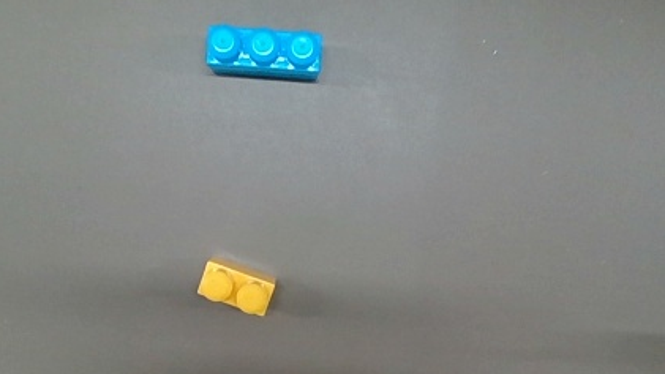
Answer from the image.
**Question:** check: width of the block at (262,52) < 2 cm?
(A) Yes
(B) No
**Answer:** B

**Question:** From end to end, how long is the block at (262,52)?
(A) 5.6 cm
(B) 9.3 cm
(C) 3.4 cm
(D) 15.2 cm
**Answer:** B

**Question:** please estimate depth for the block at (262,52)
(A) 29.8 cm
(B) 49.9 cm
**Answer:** B

